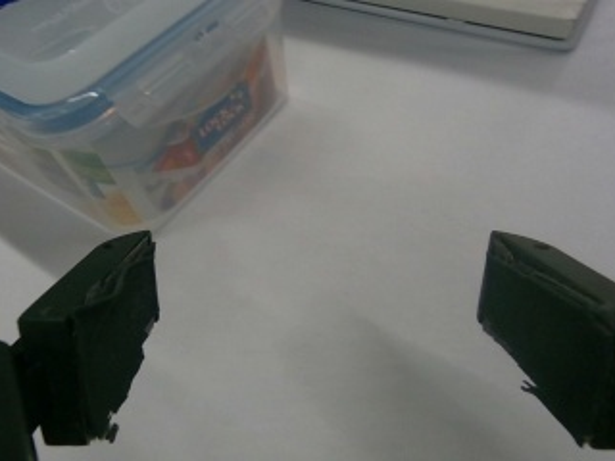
- the spot at pixel (460,273) distance from the spot at pixel (287,162) (cm): 8.8
- depth to the spot at pixel (287,162) (cm): 19.1
- distant one of the spot at pixel (262,206), the spot at pixel (243,304): spot at pixel (262,206)
- the spot at pixel (550,37) distance from lens (cm): 21.6
- the spot at pixel (400,185)-the spot at pixel (460,273) closer to camera: spot at pixel (460,273)
- measured depth of the spot at pixel (418,379) (cm): 13.4
- Distance (the spot at pixel (262,206), the spot at pixel (418,379)) (cm): 9.0
